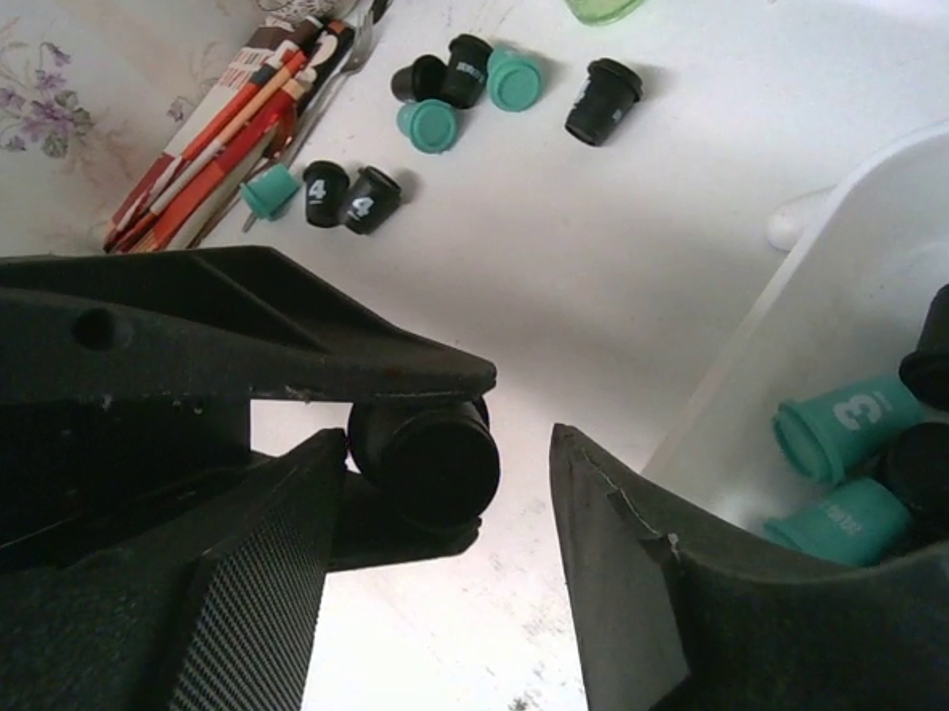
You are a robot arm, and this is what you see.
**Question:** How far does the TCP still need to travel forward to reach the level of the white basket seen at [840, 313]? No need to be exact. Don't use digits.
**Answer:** One hundred seven millimetres.

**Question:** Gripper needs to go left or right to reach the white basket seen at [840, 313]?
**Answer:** Right.

